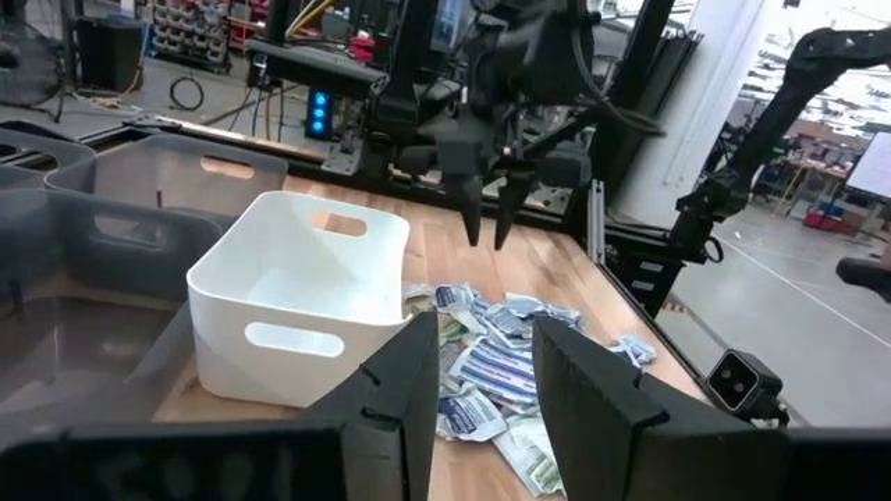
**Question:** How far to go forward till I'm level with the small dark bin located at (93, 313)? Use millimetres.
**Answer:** 217 mm

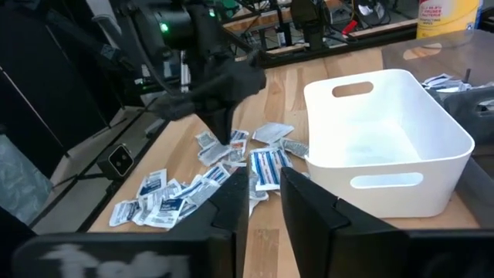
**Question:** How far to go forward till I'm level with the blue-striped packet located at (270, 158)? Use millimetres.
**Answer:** 236 mm

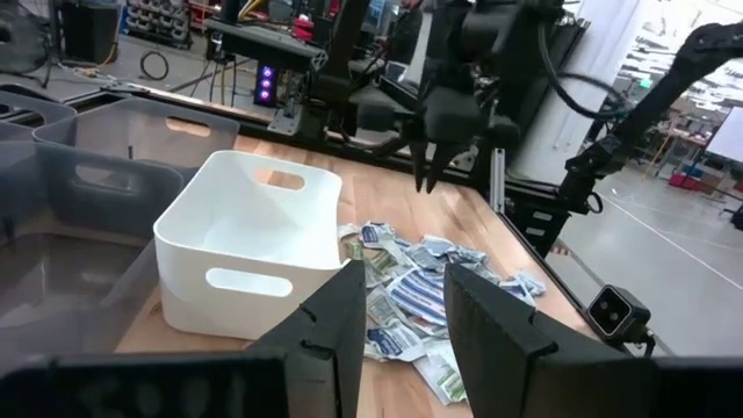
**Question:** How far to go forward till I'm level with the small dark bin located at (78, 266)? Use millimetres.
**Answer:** 199 mm

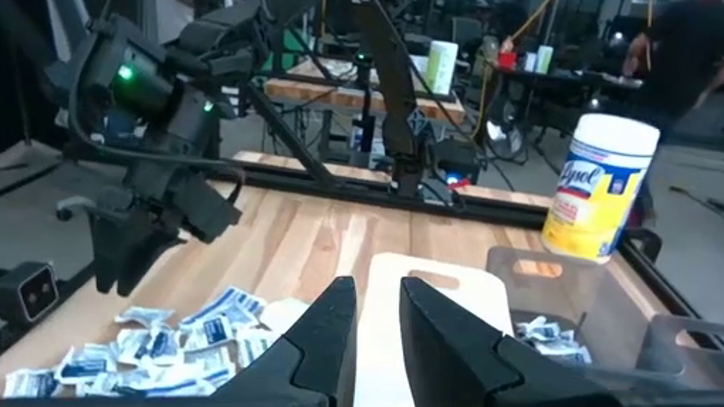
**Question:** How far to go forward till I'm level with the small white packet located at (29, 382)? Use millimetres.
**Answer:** 219 mm

